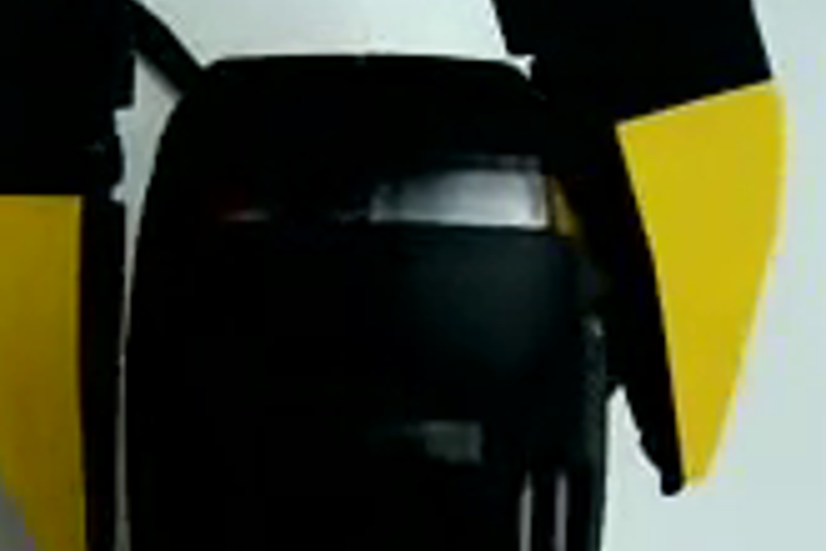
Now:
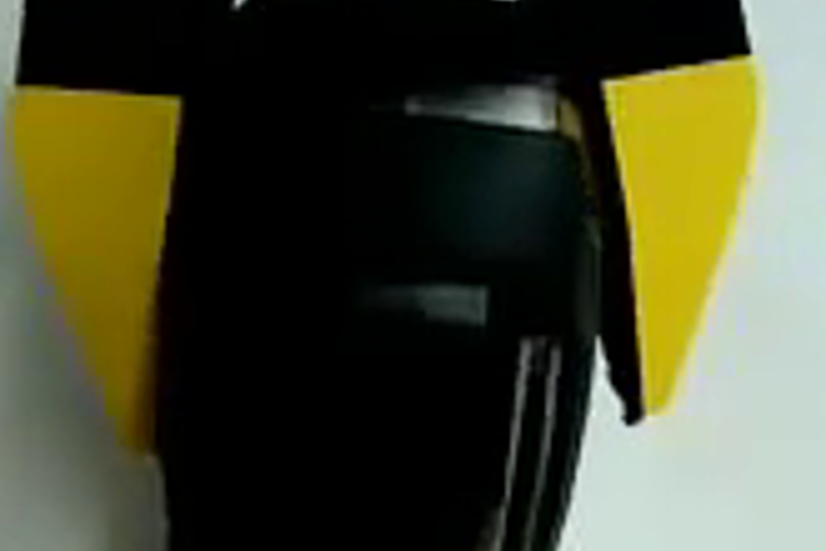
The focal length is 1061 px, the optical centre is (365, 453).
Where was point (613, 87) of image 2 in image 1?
[628, 131]
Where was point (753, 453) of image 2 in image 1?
[759, 480]
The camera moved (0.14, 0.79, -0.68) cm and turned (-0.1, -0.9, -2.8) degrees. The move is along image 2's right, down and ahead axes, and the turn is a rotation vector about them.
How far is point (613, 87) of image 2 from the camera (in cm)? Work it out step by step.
Match in image 1: (628, 131)
Lens distortion: too large to triangulate
Estimated depth ≈ 11.5 cm
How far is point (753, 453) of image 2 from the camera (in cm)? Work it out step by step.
Match in image 1: (759, 480)
Lens distortion: too large to triangulate
Estimated depth ≈ 18.4 cm
